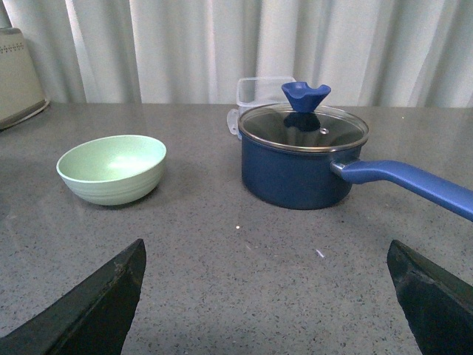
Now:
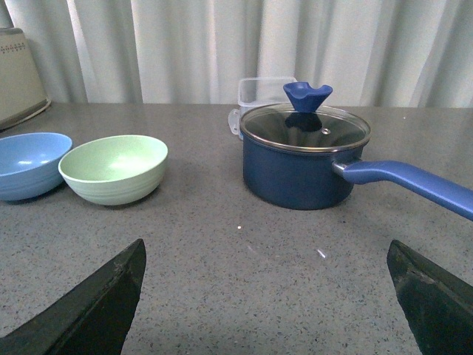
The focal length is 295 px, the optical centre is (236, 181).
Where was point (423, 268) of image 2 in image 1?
on the gripper
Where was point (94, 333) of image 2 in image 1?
on the gripper
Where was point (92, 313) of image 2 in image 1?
on the gripper
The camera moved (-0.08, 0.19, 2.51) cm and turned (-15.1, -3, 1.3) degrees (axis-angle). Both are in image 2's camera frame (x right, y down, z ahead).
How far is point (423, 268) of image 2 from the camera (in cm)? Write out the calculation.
Same point in image 1: it moves with the camera, so can't triangulate
Depth by eye ≈ 8.2 cm
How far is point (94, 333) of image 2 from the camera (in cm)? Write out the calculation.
Same point in image 1: it moves with the camera, so can't triangulate
Depth by eye ≈ 7.1 cm
